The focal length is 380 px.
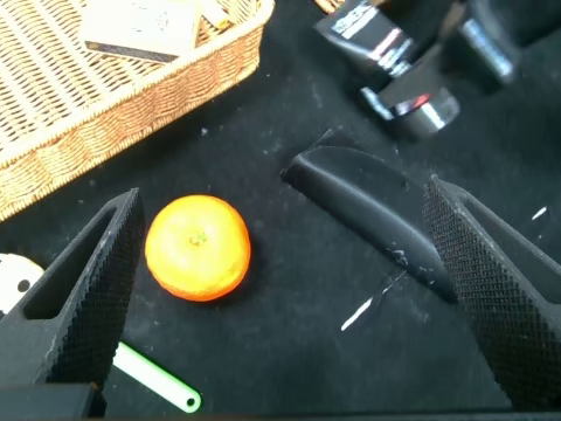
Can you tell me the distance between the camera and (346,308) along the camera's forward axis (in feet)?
0.996

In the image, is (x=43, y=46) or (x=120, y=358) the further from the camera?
(x=43, y=46)

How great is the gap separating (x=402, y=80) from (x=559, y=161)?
22.4 cm

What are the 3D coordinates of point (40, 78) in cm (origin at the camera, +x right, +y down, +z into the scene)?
(-20.4, -11.2, 30.4)

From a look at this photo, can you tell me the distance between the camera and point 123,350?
0.252 m

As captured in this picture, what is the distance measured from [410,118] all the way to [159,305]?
24.9 centimetres

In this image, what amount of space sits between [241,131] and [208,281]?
0.150m

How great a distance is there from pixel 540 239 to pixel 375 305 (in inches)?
7.02

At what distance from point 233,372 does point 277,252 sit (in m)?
0.096

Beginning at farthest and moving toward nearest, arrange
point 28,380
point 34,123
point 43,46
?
point 43,46, point 34,123, point 28,380

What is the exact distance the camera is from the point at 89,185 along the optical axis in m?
0.294

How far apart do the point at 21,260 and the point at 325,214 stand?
23.8 cm

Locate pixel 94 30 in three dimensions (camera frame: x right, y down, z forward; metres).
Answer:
(-0.158, -0.153, 0.307)

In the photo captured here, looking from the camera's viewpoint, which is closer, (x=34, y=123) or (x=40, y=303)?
(x=40, y=303)

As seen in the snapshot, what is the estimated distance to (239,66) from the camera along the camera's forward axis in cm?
33.1

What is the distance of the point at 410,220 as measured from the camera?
0.979 ft

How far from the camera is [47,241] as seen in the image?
0.899 ft

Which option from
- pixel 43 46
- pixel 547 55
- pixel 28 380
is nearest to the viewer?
pixel 28 380

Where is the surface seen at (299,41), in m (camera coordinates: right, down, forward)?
(0.019, -0.170, 0.381)

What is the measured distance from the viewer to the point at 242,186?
0.320m

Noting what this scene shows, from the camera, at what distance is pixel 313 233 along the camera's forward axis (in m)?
0.319

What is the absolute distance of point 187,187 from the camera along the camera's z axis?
31.0cm

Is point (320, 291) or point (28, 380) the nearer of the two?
point (28, 380)
